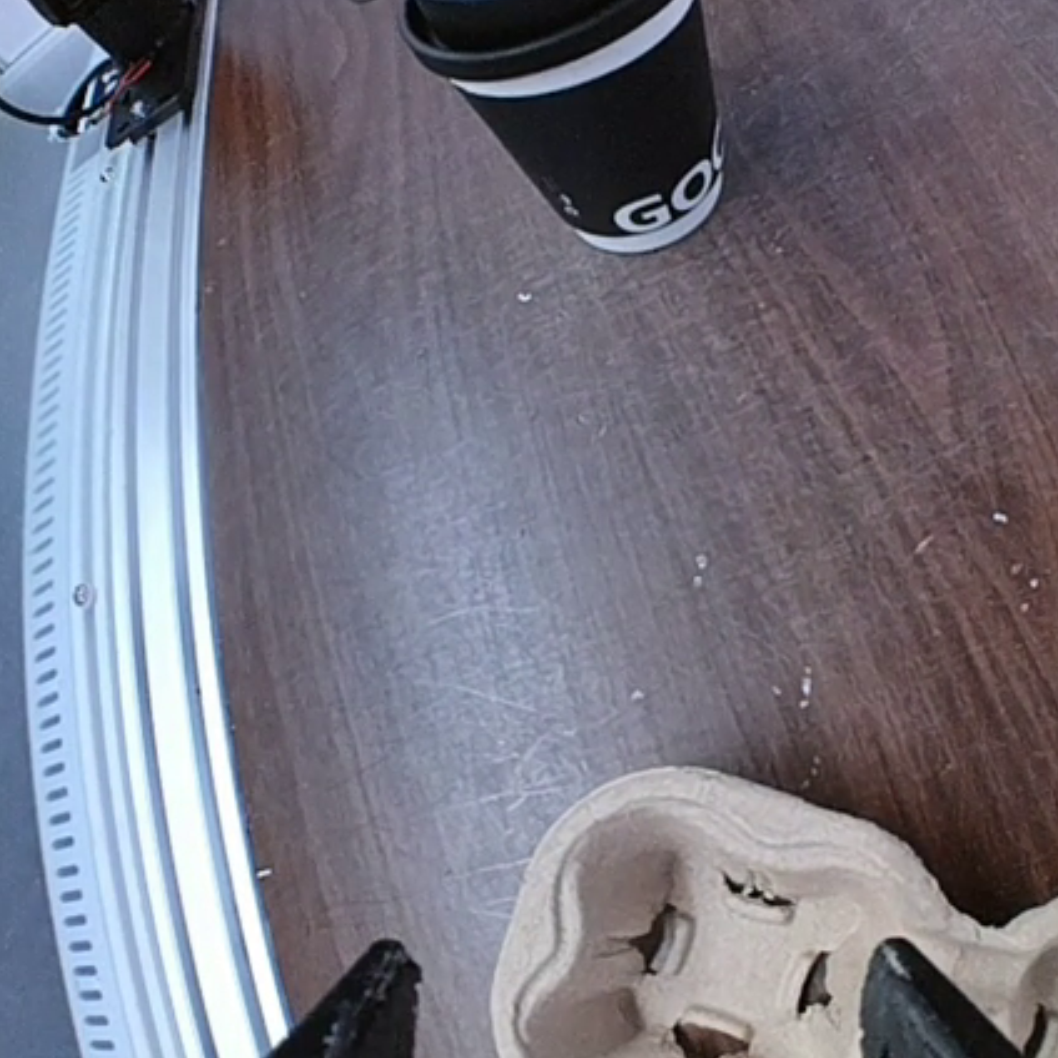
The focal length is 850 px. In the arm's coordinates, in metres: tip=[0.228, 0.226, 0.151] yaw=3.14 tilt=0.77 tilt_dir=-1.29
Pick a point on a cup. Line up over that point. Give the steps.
Cup: pixel (572, 46)
Going straight down, the gripper lands at: (766, 891)
Offset right in the image: about -0.021 m
Offset up in the image: about 0.198 m
Image right, in the arm's axes = (cos(yaw), sin(yaw)) = (cos(3.14), sin(3.14)) = (-1.000, 0.002)
Image up, in the arm's axes = (-sin(yaw), cos(yaw)) = (-0.002, -1.000)
Move = offset right * image right + offset up * image up = -0.021 * (-1.000, 0.002) + 0.198 * (-0.002, -1.000) = (0.021, -0.198) m
Target = tip + move = (0.228, 0.226) + (0.021, -0.198) = (0.249, 0.028) m
Length of the move = sqrt(0.021^2 + (-0.198)^2) = 0.199 m
Lined up before moving (within 0.02 m)? 0.199 >= 0.02, so no
